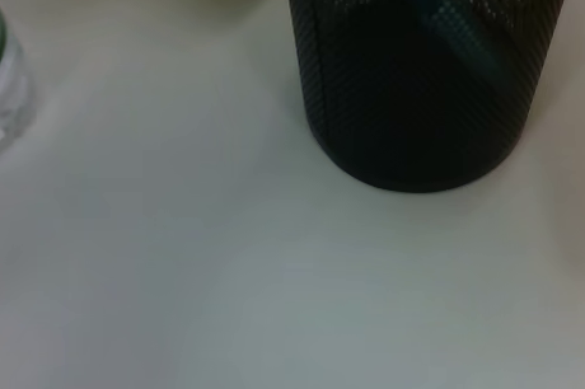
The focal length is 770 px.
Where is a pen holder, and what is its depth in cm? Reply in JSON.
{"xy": [421, 65], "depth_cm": 20.2}
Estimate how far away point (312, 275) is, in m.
0.25
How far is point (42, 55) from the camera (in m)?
0.28
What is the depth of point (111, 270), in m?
0.25
